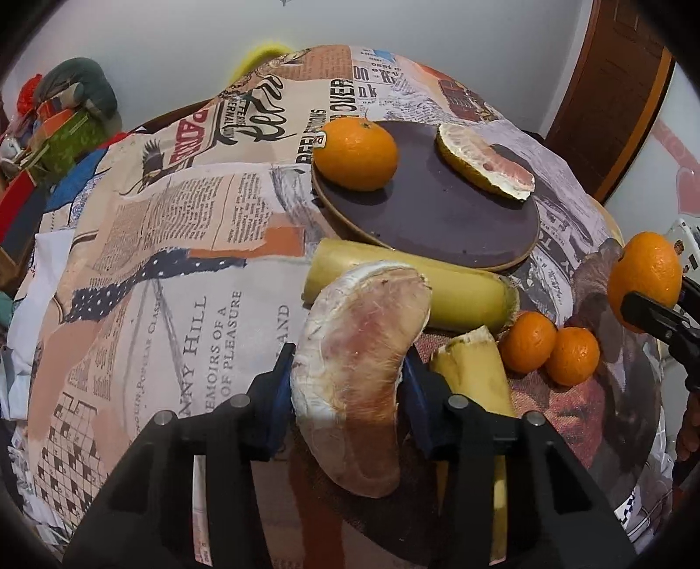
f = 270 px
What is the distance between the dark round plate at (438, 219) and the peeled pomelo segment at (363, 315), measured point to point?
4.8 inches

Tell me the distance from the camera to the spot at (206, 408).
4.0 inches

ok so the peeled pomelo segment at (363, 315) and the spot at (215, 150), which one is further away from the camera in this shot
the spot at (215, 150)

Out of the spot at (382, 507) and the dark round plate at (438, 219), which one is the farther away?
the dark round plate at (438, 219)

